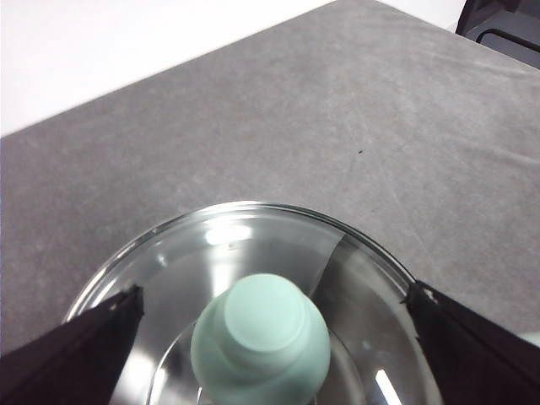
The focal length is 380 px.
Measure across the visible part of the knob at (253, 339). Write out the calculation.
Real size ≈ 5.0 cm
Edge pixels: (191, 339), (329, 339)
Apparent size = 329 - 191 = 138 px
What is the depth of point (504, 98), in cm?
53.9
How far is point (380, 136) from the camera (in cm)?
47.0
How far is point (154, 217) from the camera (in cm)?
36.8
